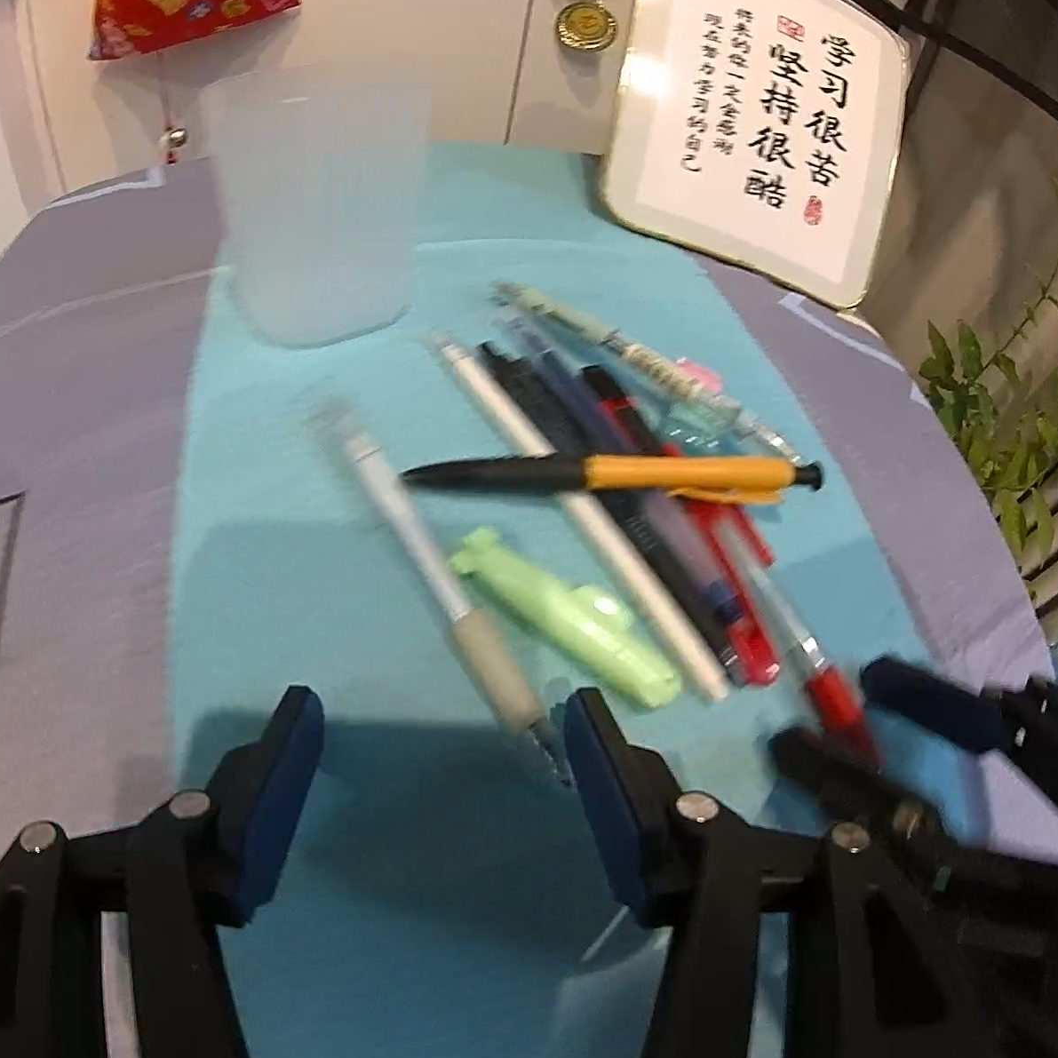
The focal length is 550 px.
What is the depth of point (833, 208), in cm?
22.0
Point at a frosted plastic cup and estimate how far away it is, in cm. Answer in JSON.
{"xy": [318, 215], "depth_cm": 14.0}
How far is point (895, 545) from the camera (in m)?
0.171
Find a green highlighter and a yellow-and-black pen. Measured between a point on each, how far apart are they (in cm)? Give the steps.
Green highlighter: pixel (562, 624), depth ~ 13.0 cm
Yellow-and-black pen: pixel (669, 473), depth ~ 14.6 cm
Difference across the image ~ 5.4 cm
Depth difference = 14.6 - 13.0 = 1.6 cm
Total distance = sqrt(difference across the image**2 + depth difference**2) = sqrt(5.4**2 + 1.6**2) = 5.6 cm
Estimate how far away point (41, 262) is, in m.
0.212
